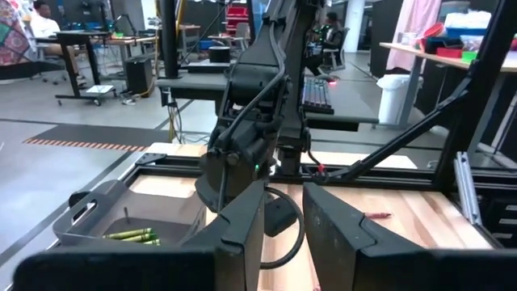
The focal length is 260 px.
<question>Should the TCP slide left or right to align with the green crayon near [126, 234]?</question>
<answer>left</answer>
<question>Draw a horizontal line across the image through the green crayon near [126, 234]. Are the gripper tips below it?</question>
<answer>no</answer>
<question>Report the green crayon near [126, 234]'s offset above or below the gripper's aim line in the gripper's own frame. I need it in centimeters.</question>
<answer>23.7 centimeters down</answer>
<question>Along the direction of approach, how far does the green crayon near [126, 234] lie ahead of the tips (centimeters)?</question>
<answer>27.1 centimeters</answer>
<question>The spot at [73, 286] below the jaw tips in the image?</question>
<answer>yes</answer>
